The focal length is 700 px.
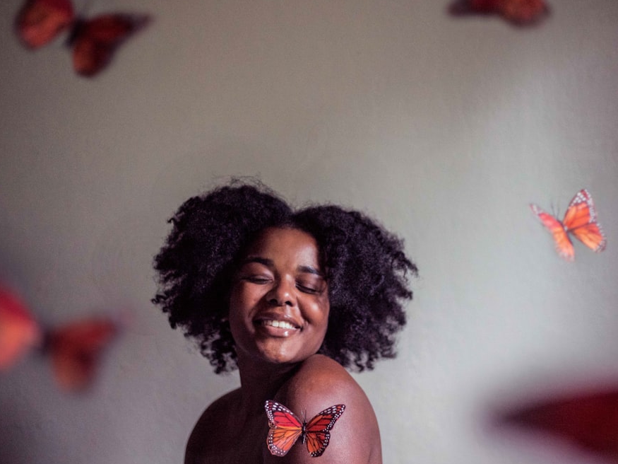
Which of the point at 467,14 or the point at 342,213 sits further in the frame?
the point at 467,14

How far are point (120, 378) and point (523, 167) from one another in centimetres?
112

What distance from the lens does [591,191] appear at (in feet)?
5.10

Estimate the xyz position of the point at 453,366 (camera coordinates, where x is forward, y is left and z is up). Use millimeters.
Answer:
(1631, -336, -312)

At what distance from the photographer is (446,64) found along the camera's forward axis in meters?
1.70

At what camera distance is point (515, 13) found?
167cm

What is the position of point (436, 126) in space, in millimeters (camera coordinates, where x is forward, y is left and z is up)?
(1688, -305, 253)

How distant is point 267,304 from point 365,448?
0.30 m

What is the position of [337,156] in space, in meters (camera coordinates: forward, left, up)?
(1.75, -0.07, 0.19)

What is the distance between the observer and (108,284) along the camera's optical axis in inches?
71.3

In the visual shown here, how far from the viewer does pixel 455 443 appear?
63.2 inches

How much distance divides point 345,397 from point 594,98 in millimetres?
918

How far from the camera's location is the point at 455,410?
1.62 m

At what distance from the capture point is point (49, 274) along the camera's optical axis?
1823mm

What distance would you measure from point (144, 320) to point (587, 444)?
1085mm

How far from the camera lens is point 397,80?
173 cm

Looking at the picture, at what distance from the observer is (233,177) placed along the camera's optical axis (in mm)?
1703

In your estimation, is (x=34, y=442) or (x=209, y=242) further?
(x=34, y=442)

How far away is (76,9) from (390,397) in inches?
51.7

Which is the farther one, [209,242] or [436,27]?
[436,27]

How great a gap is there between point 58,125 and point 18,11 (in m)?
0.35
